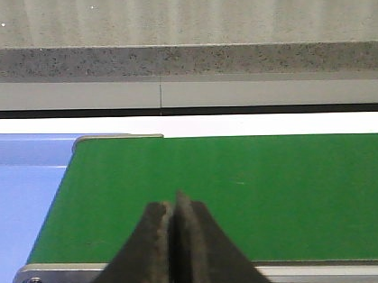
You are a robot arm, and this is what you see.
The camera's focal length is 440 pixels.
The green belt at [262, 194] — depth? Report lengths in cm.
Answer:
31 cm
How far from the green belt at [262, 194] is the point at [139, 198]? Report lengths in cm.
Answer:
9 cm
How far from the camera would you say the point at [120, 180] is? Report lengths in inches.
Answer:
13 in
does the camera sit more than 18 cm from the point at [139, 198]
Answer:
Yes
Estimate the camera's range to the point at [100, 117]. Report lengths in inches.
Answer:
22 in
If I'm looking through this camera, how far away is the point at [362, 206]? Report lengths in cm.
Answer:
30 cm
